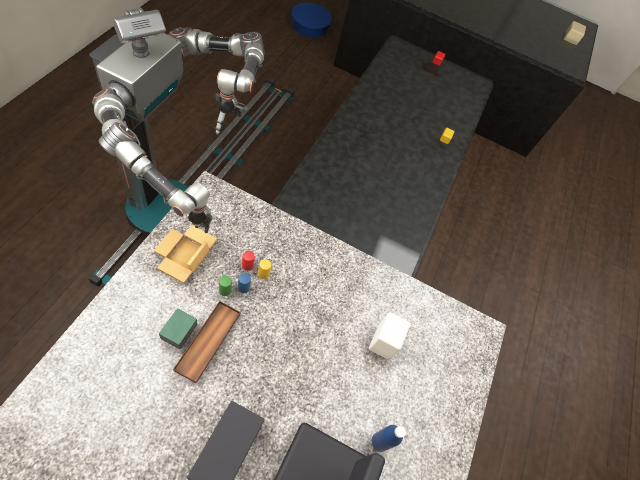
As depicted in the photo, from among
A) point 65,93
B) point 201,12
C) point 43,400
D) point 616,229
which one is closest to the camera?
point 43,400

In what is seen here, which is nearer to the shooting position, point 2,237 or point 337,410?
point 337,410

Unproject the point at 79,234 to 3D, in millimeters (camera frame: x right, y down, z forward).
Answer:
(-1598, -37, 3067)

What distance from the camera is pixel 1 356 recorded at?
8.544 feet

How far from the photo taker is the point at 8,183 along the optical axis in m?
3.165

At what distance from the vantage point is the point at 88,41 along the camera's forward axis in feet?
13.016

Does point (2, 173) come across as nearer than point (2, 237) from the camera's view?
No

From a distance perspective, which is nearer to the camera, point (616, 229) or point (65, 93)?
point (65, 93)

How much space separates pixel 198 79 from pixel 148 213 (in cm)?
161.1

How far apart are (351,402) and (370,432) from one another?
12.8 cm

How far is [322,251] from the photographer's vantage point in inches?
83.54

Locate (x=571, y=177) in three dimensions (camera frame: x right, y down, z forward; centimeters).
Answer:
(230.5, -57.3, 423.0)

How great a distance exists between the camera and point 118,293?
184.9cm

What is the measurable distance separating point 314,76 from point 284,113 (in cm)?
59.3

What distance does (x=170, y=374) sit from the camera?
67.98 inches

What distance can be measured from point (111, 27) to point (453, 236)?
3509 millimetres

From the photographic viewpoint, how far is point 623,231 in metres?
3.996

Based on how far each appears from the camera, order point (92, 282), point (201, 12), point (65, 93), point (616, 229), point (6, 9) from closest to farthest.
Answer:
point (92, 282) < point (6, 9) < point (65, 93) < point (616, 229) < point (201, 12)

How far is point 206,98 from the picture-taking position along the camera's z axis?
3.908 meters

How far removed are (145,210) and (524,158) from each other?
3312mm

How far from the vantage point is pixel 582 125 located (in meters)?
4.656

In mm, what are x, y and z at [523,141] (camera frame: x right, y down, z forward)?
(1828, -885, 4146)

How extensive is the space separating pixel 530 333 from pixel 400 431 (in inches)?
85.03
